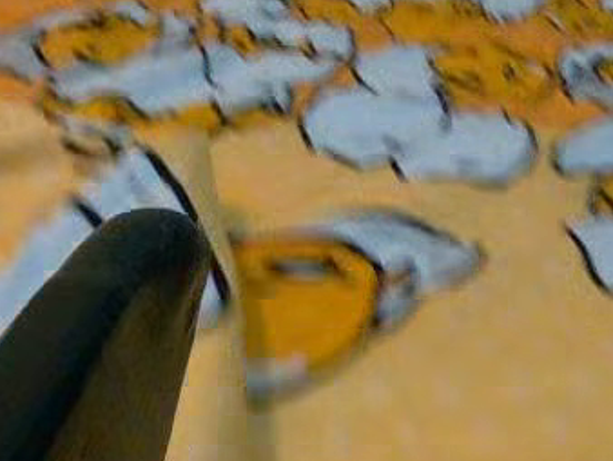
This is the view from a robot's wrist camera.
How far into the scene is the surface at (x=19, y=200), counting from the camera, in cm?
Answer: 37.0 cm
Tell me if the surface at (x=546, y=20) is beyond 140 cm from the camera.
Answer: No
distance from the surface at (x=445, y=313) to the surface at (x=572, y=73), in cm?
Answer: 38.3 cm
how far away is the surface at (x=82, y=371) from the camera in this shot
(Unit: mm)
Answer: 68 mm
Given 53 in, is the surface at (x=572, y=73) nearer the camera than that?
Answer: Yes
